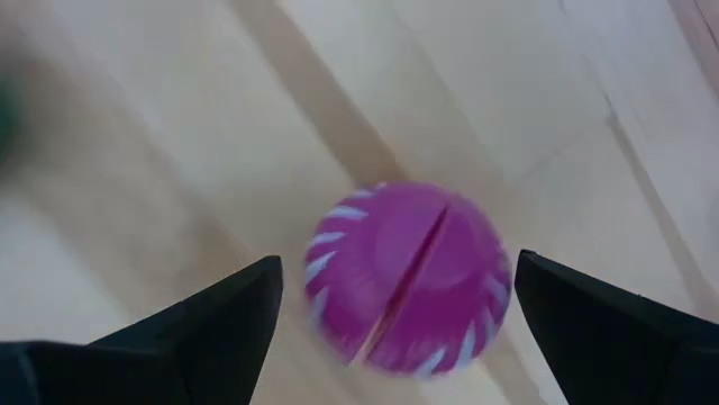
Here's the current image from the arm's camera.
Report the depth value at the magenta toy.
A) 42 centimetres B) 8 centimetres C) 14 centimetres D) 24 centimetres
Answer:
B
